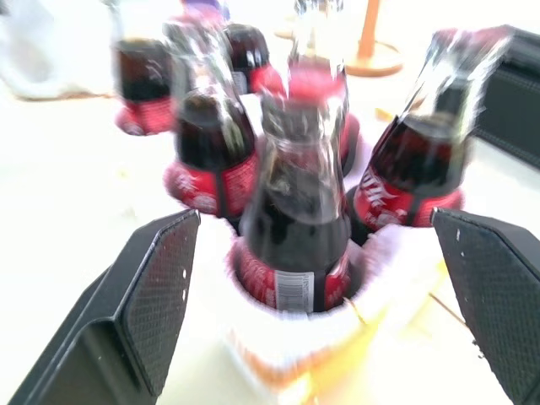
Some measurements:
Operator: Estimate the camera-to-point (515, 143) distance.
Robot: 35.4 centimetres.
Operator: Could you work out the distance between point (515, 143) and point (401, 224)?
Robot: 27.1 centimetres.
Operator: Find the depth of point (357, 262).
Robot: 17.2 centimetres.
